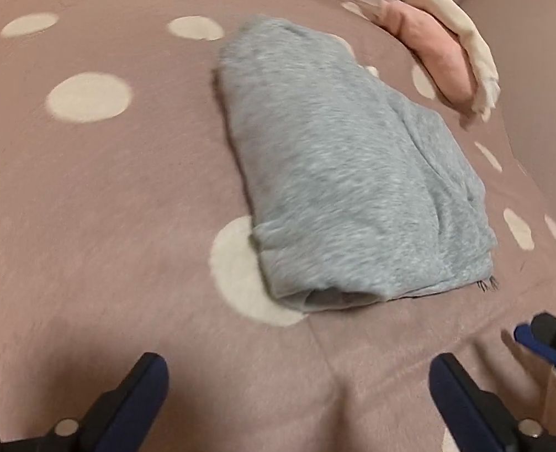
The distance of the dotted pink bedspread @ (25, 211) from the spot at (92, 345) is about 8.3 centimetres.
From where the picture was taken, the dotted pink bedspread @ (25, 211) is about 14.2 centimetres away.
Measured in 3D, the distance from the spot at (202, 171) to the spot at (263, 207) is 5.2 centimetres.
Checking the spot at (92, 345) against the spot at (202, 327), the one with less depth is the spot at (92, 345).
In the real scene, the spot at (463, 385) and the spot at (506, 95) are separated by 131.0 centimetres, point to point.
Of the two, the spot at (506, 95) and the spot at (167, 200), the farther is the spot at (506, 95).
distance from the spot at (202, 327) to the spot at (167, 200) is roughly 7.7 centimetres
